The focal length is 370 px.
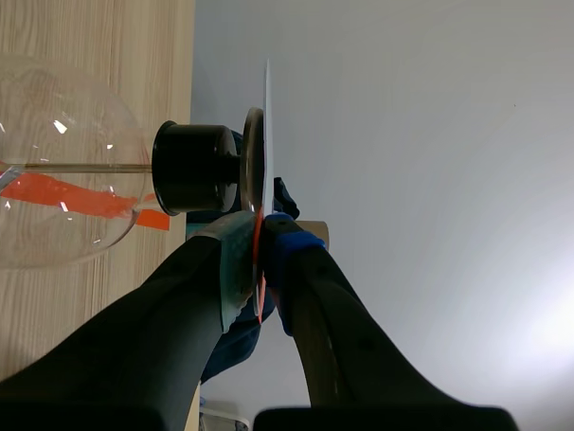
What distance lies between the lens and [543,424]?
6.269 feet

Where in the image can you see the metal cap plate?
(255, 152)

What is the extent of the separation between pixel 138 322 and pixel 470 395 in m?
2.127

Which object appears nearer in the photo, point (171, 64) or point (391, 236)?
point (171, 64)

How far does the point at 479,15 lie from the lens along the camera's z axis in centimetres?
84.4

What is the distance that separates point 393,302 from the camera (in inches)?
54.67

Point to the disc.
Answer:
[267,114]

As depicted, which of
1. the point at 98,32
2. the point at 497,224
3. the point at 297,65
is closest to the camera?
the point at 98,32

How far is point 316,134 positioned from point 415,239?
48.7cm

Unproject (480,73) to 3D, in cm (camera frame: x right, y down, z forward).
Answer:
(48.7, -35.8, 91.4)

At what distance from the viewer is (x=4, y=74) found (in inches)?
8.51

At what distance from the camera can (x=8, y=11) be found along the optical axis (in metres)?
0.220

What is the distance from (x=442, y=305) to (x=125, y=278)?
4.246ft

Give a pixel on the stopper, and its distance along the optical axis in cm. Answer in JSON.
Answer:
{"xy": [194, 170], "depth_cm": 14.0}

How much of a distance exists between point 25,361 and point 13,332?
23 mm

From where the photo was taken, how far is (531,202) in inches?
43.08

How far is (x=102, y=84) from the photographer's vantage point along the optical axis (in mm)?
314

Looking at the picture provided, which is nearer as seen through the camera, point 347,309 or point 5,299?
point 347,309

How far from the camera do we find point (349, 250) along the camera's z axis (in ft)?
4.073

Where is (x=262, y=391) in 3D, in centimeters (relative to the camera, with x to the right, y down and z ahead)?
(-12.0, 87.7, 183.5)
